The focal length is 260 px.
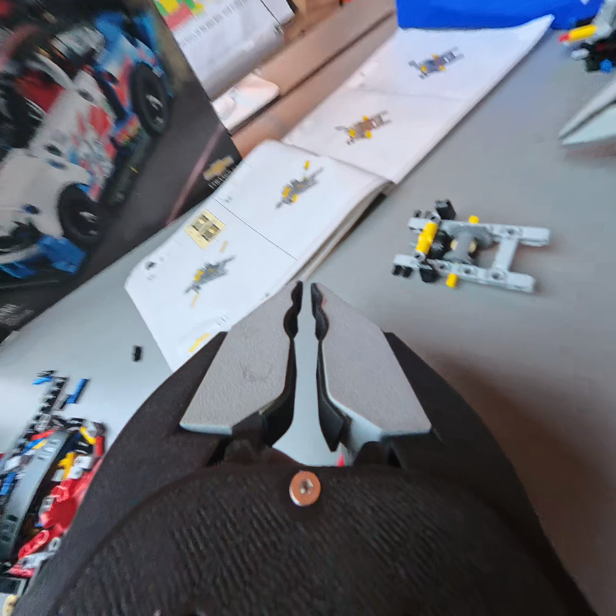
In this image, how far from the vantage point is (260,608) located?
0.037 m

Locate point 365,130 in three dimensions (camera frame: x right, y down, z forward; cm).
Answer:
(6.6, -20.6, 29.9)

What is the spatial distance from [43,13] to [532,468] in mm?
451

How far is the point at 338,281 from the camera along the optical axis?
220mm

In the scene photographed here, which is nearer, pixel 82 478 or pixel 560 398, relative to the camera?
pixel 560 398

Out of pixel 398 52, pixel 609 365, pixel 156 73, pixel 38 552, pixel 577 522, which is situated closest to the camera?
pixel 577 522

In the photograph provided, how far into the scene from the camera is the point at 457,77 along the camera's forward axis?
0.955 feet

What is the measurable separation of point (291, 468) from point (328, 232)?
7.93 inches

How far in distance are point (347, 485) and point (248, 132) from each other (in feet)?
1.569

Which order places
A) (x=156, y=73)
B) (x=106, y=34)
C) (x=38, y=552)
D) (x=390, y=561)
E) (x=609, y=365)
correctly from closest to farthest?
(x=390, y=561) < (x=609, y=365) < (x=38, y=552) < (x=106, y=34) < (x=156, y=73)

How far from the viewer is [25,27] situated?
0.663 feet

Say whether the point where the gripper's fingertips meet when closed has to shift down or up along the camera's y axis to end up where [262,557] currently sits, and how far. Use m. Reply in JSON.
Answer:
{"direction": "down", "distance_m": 0.055}

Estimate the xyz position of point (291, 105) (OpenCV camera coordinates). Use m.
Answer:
(-0.025, -0.313, 0.399)

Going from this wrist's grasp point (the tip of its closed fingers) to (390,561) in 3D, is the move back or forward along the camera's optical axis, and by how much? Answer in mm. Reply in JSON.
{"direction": "back", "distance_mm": 111}

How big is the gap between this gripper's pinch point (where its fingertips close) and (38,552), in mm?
270

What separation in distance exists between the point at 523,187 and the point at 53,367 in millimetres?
489

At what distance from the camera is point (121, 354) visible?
26.3cm

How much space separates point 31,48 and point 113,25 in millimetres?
67

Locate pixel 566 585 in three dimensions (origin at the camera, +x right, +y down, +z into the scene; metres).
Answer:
(0.042, 0.045, 0.042)

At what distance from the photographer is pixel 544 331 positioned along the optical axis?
15.5 centimetres

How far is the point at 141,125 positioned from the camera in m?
0.272

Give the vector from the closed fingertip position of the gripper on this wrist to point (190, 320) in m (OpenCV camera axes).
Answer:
(-0.115, 0.027, 0.099)

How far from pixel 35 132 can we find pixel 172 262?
15.8 centimetres

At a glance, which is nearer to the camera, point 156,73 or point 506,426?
point 506,426

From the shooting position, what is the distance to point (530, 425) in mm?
137

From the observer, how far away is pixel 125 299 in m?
0.304

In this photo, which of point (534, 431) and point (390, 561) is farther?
point (534, 431)
